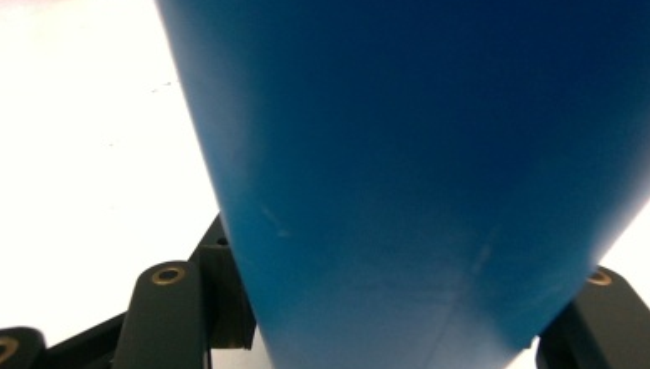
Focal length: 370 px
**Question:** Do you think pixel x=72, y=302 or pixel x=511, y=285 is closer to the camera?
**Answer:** pixel x=511, y=285

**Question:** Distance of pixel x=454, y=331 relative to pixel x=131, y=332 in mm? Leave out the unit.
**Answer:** 54

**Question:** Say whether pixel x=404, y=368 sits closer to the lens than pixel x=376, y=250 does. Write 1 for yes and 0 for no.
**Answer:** 0

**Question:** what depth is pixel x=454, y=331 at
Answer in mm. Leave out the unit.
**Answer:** 63

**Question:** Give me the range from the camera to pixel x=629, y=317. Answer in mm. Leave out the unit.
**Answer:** 63

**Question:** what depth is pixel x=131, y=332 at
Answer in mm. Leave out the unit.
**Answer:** 58

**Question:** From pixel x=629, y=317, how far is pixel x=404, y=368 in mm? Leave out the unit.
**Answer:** 40

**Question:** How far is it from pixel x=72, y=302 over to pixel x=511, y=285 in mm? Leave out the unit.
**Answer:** 169

